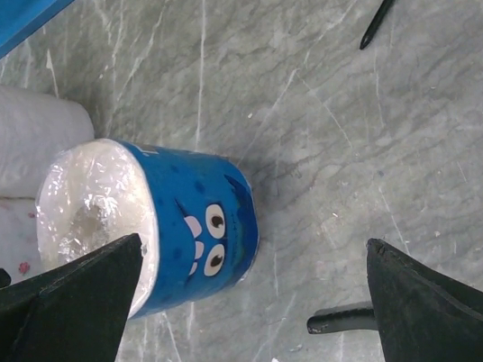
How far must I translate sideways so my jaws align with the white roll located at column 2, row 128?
Left by 8.0 in.
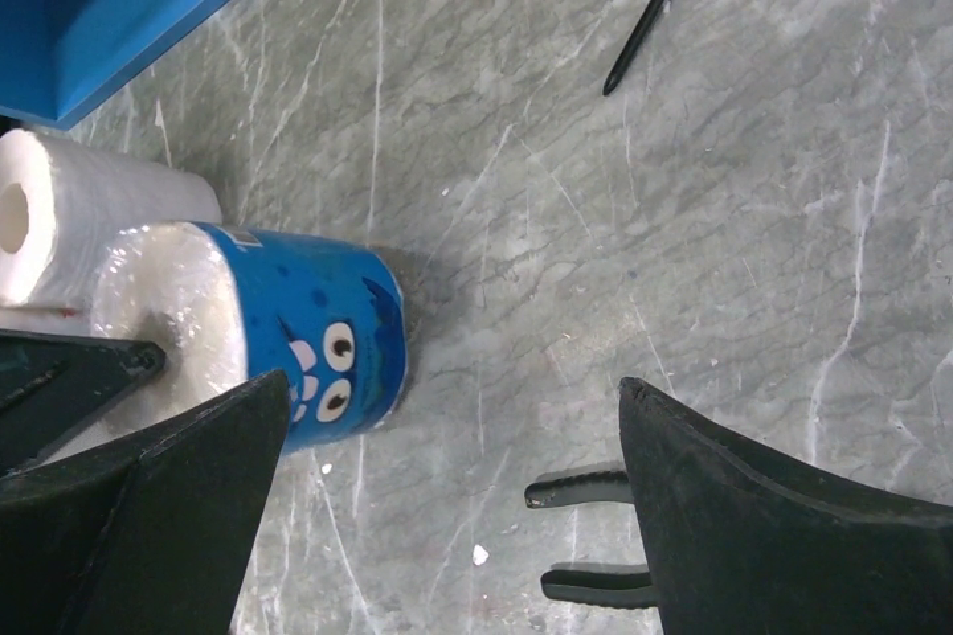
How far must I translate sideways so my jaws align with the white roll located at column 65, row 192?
Left by 8.4 in.
